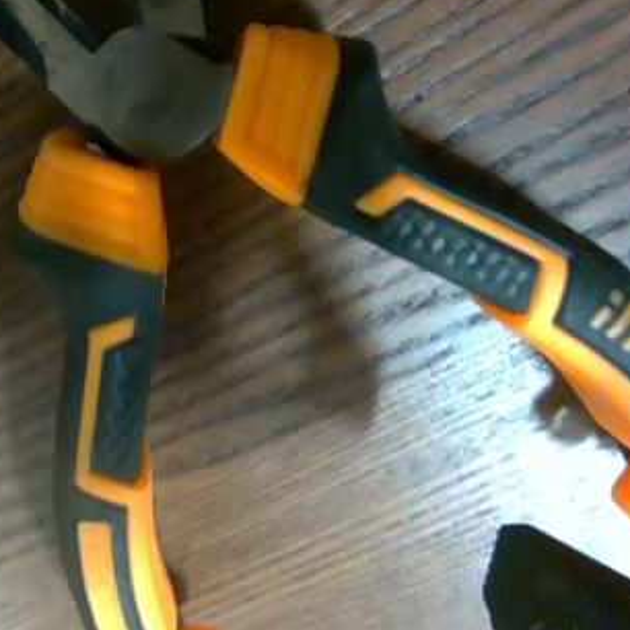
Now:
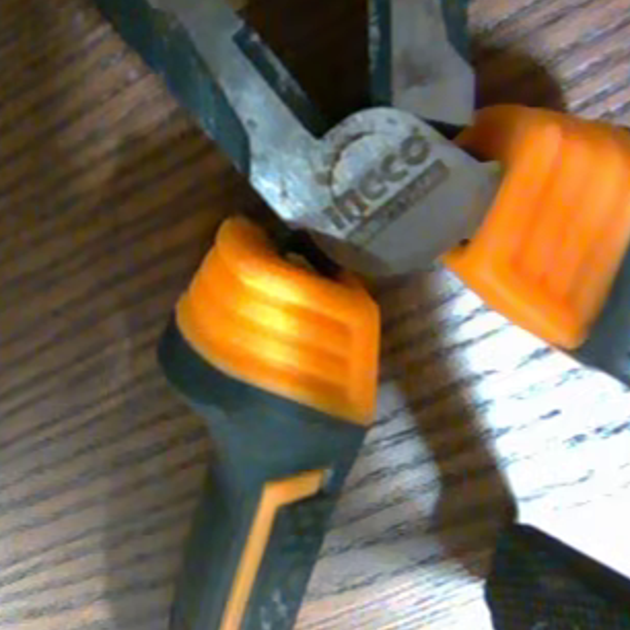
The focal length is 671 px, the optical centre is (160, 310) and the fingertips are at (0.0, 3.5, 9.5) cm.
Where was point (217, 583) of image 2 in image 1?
[71, 425]
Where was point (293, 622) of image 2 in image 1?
[138, 458]
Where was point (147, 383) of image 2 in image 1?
[22, 282]
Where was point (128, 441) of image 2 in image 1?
[16, 331]
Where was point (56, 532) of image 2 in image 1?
out of view
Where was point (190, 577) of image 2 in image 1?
[61, 429]
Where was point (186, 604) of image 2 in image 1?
[60, 453]
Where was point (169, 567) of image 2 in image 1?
[53, 430]
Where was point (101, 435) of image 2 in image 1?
out of view
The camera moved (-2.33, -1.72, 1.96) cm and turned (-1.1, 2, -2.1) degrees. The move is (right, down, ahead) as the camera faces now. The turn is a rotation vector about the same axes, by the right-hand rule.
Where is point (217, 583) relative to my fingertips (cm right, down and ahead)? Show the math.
Match in image 1: (71, 425)
Lens distortion: small
With the camera's turn undone = (71, 425) rotated by (1.1, -2, 2.1) degrees = (43, 409)
Disparity in x = 43 - 217 = -174 px
Pixels from centre = 43 - 160 = -117 px
Depth = (focal length × move right - pixels from centre × move ahead) / disparity = (671 × (-2.33) - (-117) × 1.96) / (-174) = (-1563.43 - (-229.32)) / (-174) = -1334.11 / (-174) = 7.7 cm
Right of the camera = (x - centre x) × depth / focal length = (217 - 160) × 7.7 / 671 = 0.7 cm
Down from the camera = (y - centre y) × depth / focal length = (583 - 310) × 7.7 / 671 = 3.1 cm
Offset = (right, down, depth) - fingertips = (0.7, 3.1, 7.7) - (0.0, 3.5, 9.5) = (0.7, -0.4, -1.8) cm
If I closed now, would that point be between the fingertips? maybe
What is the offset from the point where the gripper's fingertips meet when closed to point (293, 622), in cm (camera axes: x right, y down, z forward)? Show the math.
Match in image 1: (138, 458)
Lens distortion: small
With the camera's turn undone = (138, 458) rotated by (1.1, -2, 2.1) degrees = (109, 443)
Disparity in x = 109 - 293 = -184 px
Pixels from centre = 109 - 160 = -51 px
Depth = (focal length × move right - pixels from centre × move ahead) / disparity = (671 × (-2.33) - (-51) × 1.96) / (-184) = (-1563.43 - (-99.96)) / (-184) = -1463.47 / (-184) = 8.0 cm
Right of the camera = (x - centre x) × depth / focal length = (293 - 160) × 8.0 / 671 = 1.6 cm
Down from the camera = (y - centre y) × depth / focal length = (622 - 310) × 8.0 / 671 = 3.7 cm
Offset = (right, down, depth) - fingertips = (1.6, 3.7, 8.0) - (0.0, 3.5, 9.5) = (1.6, 0.2, -1.5) cm
If I closed now, would that point be between the fingertips? yes
